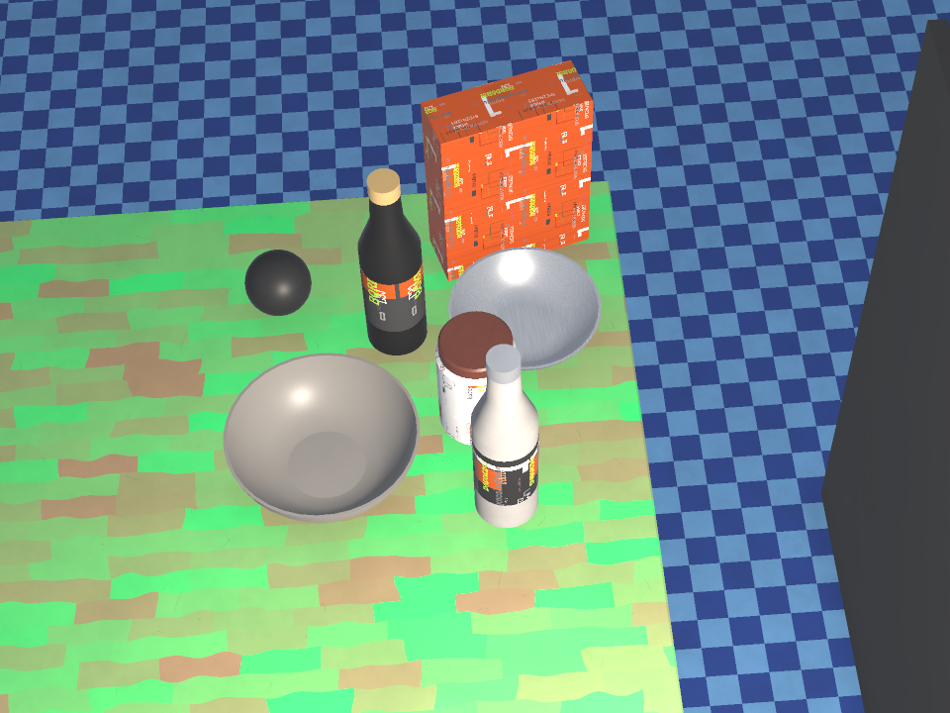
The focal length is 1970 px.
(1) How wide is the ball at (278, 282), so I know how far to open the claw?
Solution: 0.07 meters
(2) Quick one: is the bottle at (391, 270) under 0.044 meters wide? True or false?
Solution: False
